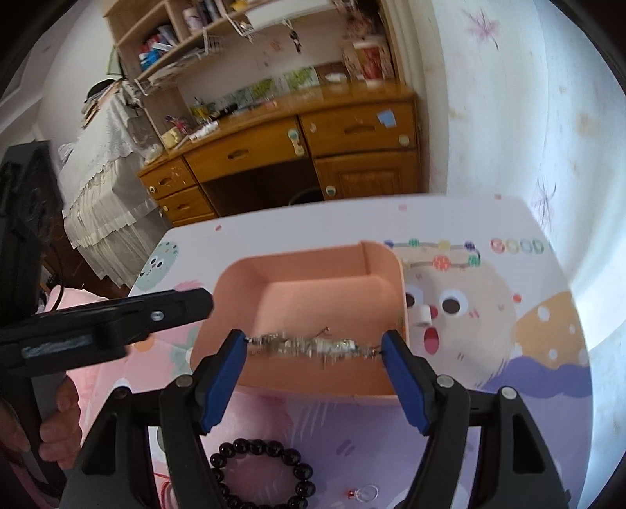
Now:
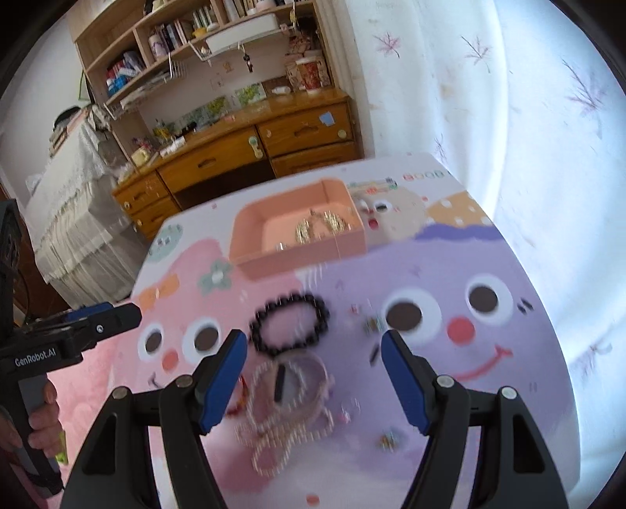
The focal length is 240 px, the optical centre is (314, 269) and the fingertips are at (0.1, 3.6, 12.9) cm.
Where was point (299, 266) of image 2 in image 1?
[298, 391]
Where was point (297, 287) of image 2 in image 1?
[284, 429]
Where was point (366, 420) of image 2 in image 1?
out of view
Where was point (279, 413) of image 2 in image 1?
out of view
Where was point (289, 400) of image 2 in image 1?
out of view
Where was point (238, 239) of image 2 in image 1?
[220, 310]
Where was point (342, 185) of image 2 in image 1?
[393, 256]
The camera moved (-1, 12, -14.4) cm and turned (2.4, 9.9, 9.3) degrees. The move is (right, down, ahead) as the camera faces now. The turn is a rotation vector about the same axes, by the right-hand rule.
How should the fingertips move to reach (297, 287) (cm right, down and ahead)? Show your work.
In image 1: (284, 429)
Lens distortion: too large to triangulate
Estimated depth ≈ 30.0 cm
Right of the camera = (x − centre x) × depth ÷ focal length = (297 − 314) × 30.0 ÷ 240 = -2.1 cm
Down from the camera = (y − centre y) × depth ÷ focal length = (287 − 269) × 30.0 ÷ 240 = 2.2 cm
From the fingertips = (right, down, depth) − fingertips = (-2.1, 2.2, 30.0) − (0.1, 3.6, 12.9) = (-2.2, -1.4, 17.1) cm
Between the fingers? no
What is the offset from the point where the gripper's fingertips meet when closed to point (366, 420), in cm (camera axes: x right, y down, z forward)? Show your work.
In image 1: out of view, so can't triangulate
Estimated depth ≈ 18.6 cm
Right of the camera ≈ 4.9 cm
Down from the camera ≈ 13.9 cm
From the fingertips = (right, down, depth) − fingertips = (4.9, 13.9, 18.6) − (0.1, 3.6, 12.9) = (4.8, 10.3, 5.7) cm
Between the fingers? no
